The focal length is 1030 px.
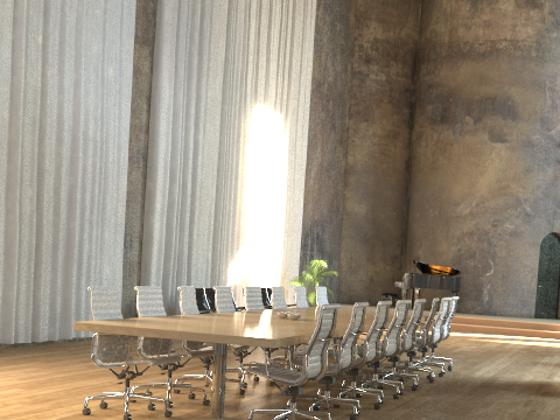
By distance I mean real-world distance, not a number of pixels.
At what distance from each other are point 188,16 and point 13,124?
536 centimetres

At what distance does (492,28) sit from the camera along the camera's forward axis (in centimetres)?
2670

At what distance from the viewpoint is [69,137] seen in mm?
14353

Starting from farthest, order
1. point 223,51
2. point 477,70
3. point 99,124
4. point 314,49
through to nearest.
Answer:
point 477,70
point 314,49
point 223,51
point 99,124

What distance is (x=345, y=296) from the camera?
91.2ft

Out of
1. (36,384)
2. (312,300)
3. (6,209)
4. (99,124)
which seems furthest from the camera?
(312,300)

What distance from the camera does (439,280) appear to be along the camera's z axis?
82.7 feet

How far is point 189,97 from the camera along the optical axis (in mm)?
17875

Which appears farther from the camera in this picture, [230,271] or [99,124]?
[230,271]

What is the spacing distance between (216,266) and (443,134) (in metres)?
10.3

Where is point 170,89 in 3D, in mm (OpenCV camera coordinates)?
(-1713, -1893, 17170)

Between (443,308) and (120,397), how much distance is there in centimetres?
576

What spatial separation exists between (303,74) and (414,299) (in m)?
6.59

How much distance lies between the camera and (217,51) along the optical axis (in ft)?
62.1

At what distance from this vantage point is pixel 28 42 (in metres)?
13.4

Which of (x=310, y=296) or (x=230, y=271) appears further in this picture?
(x=310, y=296)

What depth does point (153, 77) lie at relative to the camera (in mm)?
16922

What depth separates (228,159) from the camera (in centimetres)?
1960

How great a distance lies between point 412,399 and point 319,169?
15.5 m

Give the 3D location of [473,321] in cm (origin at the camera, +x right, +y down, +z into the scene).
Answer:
(461, 264, 2414)

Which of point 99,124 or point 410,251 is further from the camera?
point 410,251

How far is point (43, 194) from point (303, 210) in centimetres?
1149

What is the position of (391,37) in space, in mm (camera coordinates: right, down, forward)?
(3047, -4615, 28452)
